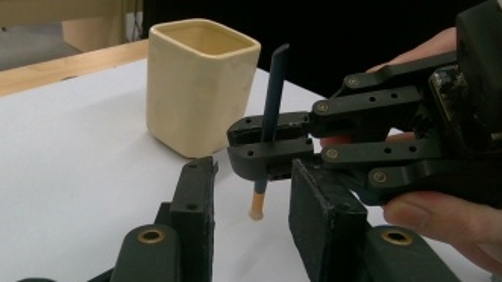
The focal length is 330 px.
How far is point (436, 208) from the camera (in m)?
0.13
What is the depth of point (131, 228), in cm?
26.3
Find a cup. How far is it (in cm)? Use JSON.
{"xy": [202, 55], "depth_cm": 26.3}
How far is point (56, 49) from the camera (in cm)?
206.6
